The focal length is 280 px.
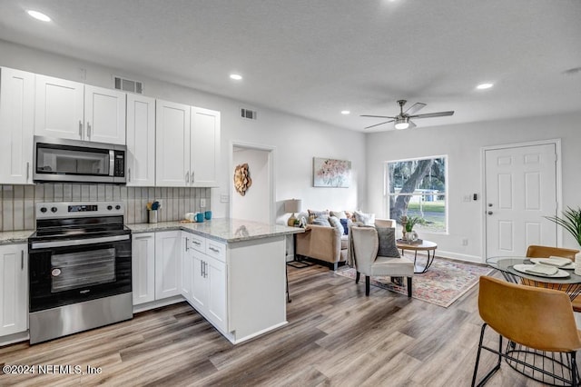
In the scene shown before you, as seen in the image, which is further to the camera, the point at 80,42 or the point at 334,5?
the point at 80,42

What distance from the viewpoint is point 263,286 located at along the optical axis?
2564mm

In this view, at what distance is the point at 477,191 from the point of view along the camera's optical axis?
5.41 meters

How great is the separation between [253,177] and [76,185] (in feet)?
9.82

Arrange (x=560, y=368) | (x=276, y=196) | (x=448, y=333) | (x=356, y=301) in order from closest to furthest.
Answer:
1. (x=560, y=368)
2. (x=448, y=333)
3. (x=356, y=301)
4. (x=276, y=196)

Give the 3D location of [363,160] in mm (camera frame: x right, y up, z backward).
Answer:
(1820, 825, -6879)

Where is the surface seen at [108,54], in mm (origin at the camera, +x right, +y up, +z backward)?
(-1925, 1464, -2922)

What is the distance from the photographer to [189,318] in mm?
2879

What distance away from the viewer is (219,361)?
2.16 meters

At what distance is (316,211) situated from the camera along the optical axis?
5293mm

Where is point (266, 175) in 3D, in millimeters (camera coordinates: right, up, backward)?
(-442, 325, -5078)

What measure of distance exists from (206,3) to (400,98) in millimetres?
3103

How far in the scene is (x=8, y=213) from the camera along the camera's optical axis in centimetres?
269

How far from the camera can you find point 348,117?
5363mm

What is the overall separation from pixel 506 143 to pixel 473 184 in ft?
2.96

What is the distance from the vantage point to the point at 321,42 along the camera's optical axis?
2.64 metres

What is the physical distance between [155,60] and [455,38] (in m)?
3.03

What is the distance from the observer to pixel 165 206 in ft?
11.8

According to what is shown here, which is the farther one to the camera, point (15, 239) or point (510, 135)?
point (510, 135)

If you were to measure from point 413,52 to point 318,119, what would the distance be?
2.84m

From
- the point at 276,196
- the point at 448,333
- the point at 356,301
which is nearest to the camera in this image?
the point at 448,333

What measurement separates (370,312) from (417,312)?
0.51 m

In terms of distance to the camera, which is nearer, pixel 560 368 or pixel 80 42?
pixel 560 368
